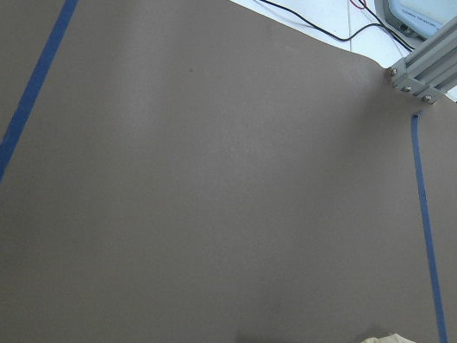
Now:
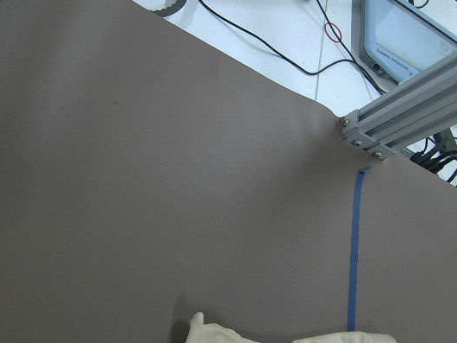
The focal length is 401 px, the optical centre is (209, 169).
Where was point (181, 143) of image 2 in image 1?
[252, 101]
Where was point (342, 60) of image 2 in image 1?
[370, 24]
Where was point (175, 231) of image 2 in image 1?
[262, 177]
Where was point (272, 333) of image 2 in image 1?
[362, 262]
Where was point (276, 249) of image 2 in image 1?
[351, 188]
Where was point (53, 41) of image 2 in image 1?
[129, 22]
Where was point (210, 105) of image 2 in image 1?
[271, 66]
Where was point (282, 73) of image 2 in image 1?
hidden
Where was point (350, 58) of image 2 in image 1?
[377, 22]
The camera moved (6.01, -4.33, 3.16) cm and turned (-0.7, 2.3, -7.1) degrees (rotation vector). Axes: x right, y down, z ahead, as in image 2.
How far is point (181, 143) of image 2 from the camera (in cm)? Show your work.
Same point in image 1: (252, 101)
Lens distortion: small
With the camera's turn undone = (252, 101) rotated by (0.7, -2.3, 7.1) degrees = (244, 101)
Parallax in x = 244 - 181 = 63 px
Pixels from centre = 244 - 209 = 35 px
Depth = (focal length · move right - pixels from centre · move ahead) / parallax = (401 · 6.01 - 35 · 3.16) / 63 = (2410.01 - 110.6) / 63 = 2299.41 / 63 = 36.5 cm
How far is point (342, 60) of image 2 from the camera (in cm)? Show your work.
Same point in image 1: (370, 24)
Lens distortion: small
With the camera's turn undone = (370, 24) rotated by (0.7, -2.3, 7.1) degrees = (369, 41)
Parallax in x = 369 - 342 = 27 px
Pixels from centre = 369 - 209 = 160 px
Depth = (focal length · move right - pixels from centre · move ahead) / parallax = (401 · 6.01 - 160 · 3.16) / 27 = (2410.01 - 505.6) / 27 = 1904.41 / 27 = 70.5 cm
